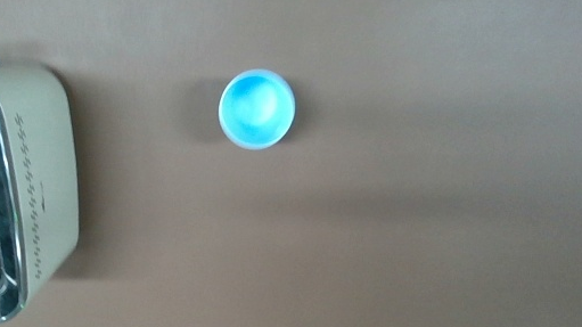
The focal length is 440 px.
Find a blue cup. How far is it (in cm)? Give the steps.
Pixel: (259, 100)
Edges: (256, 70), (256, 148)
Size in the image = 148 - 70 = 78 px
True size ~ 8.2 cm
Depth = focal length * true size / size in the image = 440 * 8.2 / 78 = 46.3 cm
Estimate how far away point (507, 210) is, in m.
0.569
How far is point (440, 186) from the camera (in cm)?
56.0
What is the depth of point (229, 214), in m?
0.582
